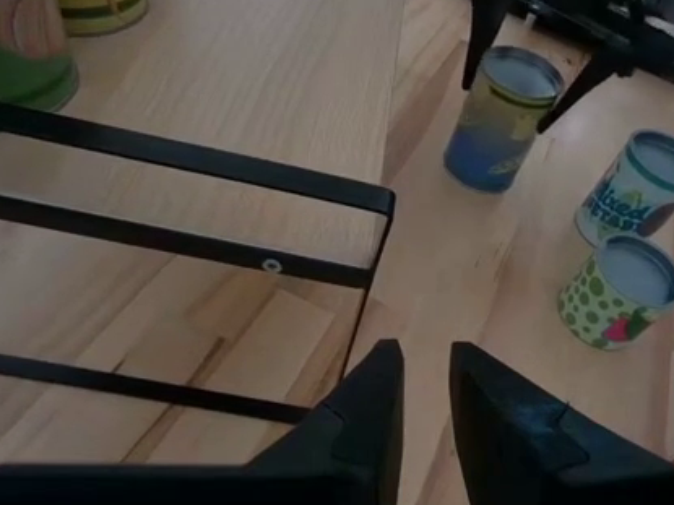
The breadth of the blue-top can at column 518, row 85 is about 6.2 cm.
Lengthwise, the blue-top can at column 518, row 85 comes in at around 11.4 cm.
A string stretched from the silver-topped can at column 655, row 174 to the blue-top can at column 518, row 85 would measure 12.0 cm.
